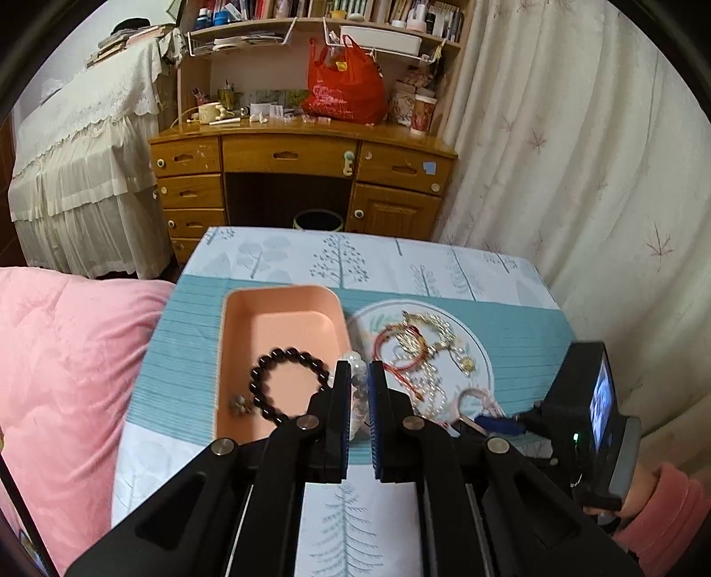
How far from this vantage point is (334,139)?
793mm

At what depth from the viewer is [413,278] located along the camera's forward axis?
16.24 inches

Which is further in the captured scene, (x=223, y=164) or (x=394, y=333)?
(x=223, y=164)

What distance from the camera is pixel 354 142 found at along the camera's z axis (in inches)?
31.52

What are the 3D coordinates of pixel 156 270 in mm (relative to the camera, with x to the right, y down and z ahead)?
(-974, -149, 1089)

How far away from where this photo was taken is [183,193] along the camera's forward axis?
895 mm

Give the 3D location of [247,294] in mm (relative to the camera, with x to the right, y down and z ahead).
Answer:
(-122, -8, 296)

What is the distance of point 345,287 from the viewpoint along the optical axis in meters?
0.380

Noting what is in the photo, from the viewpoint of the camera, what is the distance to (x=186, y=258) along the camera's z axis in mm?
1146

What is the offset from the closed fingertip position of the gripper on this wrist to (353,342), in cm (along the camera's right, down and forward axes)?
(0.0, 1.4, 18.9)

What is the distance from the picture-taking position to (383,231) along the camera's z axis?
1.054 metres

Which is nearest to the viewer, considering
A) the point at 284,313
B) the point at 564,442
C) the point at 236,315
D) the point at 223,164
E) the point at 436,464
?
the point at 436,464

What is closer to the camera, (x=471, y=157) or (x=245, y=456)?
(x=245, y=456)

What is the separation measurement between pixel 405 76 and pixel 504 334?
1243 mm

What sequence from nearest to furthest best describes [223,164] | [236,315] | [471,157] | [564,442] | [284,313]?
[564,442] → [236,315] → [284,313] → [471,157] → [223,164]

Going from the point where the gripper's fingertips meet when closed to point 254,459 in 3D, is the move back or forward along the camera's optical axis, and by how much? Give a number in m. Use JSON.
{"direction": "back", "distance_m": 0.064}

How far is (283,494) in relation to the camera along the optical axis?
5.1 cm

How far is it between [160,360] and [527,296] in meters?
0.578

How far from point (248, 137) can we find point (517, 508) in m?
1.031

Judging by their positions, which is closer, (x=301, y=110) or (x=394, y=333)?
(x=394, y=333)

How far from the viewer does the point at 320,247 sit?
1.423ft

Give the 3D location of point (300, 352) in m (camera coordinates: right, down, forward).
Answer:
(-0.058, 0.055, 0.289)

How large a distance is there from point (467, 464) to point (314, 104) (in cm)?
114.5

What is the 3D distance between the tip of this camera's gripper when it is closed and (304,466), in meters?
0.066

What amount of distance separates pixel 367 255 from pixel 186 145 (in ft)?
2.865

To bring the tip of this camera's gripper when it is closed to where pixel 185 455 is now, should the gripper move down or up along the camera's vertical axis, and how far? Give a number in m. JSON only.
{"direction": "down", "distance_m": 0.115}

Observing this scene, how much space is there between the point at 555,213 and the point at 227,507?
672 mm
